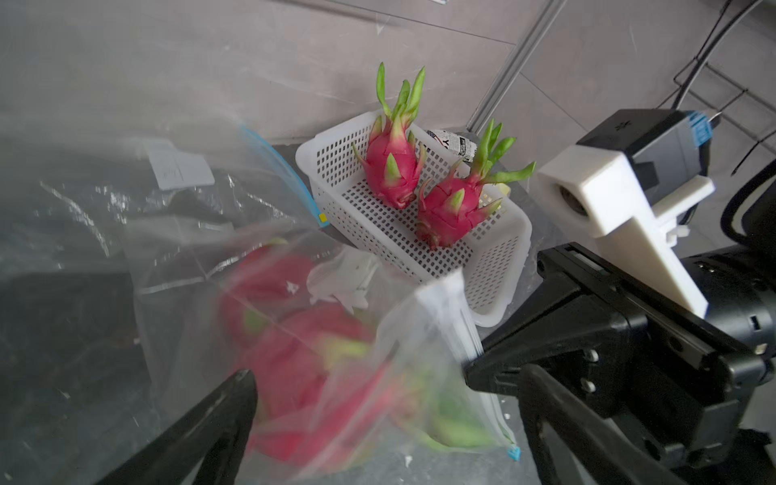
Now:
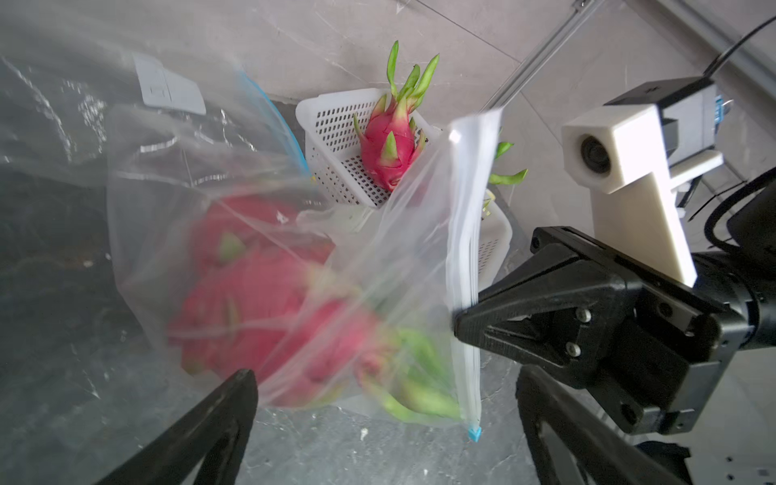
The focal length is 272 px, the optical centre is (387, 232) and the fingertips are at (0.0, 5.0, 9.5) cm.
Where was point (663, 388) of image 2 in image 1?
[682, 426]
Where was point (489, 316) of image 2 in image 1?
[496, 365]
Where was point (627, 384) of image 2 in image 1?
[648, 420]
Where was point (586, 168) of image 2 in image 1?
[568, 208]
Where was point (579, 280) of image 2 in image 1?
[580, 322]
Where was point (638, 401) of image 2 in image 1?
[659, 439]
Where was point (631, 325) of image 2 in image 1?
[643, 359]
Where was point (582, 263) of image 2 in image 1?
[583, 299]
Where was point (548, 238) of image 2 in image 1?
[551, 264]
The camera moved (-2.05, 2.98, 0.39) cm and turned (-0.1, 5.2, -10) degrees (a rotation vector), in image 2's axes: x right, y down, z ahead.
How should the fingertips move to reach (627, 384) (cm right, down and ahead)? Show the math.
Same point in image 1: (648, 420)
Lens distortion: small
Corrected for the turn = (648, 420) rotated by (0.1, -5.2, 10) degrees = (571, 443)
Shift in y = 443 - 384 = 59 px
Pixels from centre = 443 - 232 = 211 px
Depth = (focal length · move down - pixels from centre · move ahead) / shift = (272 · 2.98 - 211 · 0.39) / 59 = (810.56 - 82.29) / 59 = 728.27 / 59 = 12.3 cm
Right of the camera ≈ 10.9 cm
Down from the camera ≈ 6.4 cm
Offset = (right, down, depth) - fingertips = (10.9, 6.4, 12.3) - (0.0, 5.0, 9.5) = (10.9, 1.4, 2.8) cm
Would closing now pinch that exact spot? no
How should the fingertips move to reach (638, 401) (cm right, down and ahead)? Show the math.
Same point in image 1: (659, 439)
Lens distortion: small
Corrected for the turn = (659, 439) rotated by (0.1, -5.2, 10) degrees = (578, 462)
Shift in y = 462 - 401 = 61 px
Pixels from centre = 462 - 232 = 230 px
Depth = (focal length · move down - pixels from centre · move ahead) / shift = (272 · 2.98 - 230 · 0.39) / 61 = (810.56 - 89.7) / 61 = 720.86 / 61 = 11.8 cm
Right of the camera ≈ 10.9 cm
Down from the camera ≈ 6.9 cm
Offset = (right, down, depth) - fingertips = (10.9, 6.9, 11.8) - (0.0, 5.0, 9.5) = (10.9, 1.9, 2.3) cm
Would closing now pinch that exact spot? no
